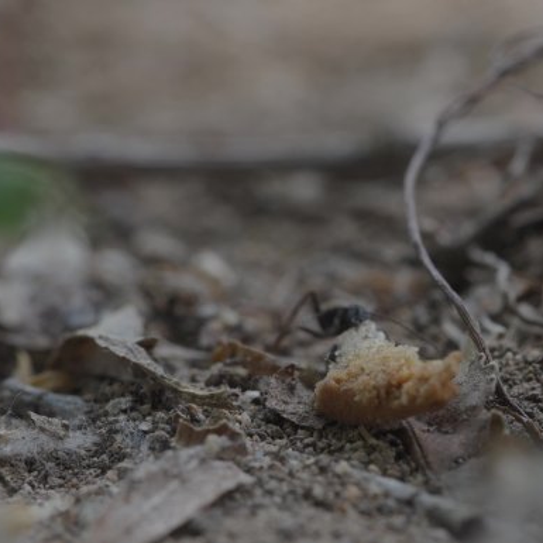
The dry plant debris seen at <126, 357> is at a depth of 17.1 cm.
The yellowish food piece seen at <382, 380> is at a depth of 15.4 cm.
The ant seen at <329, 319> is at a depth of 18.7 cm.
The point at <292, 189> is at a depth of 27.6 cm.
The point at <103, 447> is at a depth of 16.1 cm.
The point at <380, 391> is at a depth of 15.4 cm.
